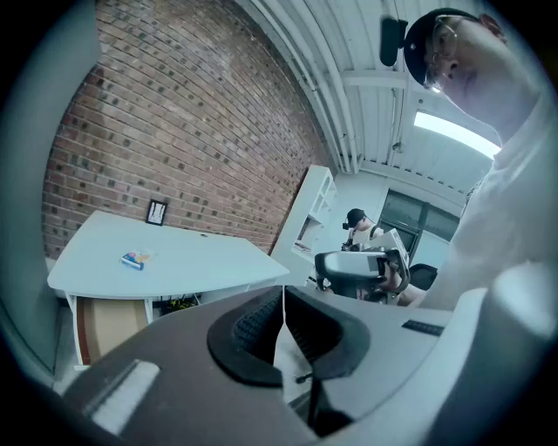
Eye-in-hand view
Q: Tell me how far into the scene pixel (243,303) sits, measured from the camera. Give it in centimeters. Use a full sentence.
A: Looking through the camera, pixel (243,303) is about 7.7 cm away.
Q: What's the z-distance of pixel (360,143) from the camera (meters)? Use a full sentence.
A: Pixel (360,143) lies at roughly 2.053 m from the camera.
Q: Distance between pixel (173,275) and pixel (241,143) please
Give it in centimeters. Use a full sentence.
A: Measured point to point, pixel (173,275) and pixel (241,143) are 99.6 cm apart.
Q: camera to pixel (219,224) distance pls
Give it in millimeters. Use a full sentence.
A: The z-distance from the camera to pixel (219,224) is 1067 mm.
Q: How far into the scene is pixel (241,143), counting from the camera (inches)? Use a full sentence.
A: In camera coordinates, pixel (241,143) has a depth of 37.0 in.
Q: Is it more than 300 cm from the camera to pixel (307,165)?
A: no
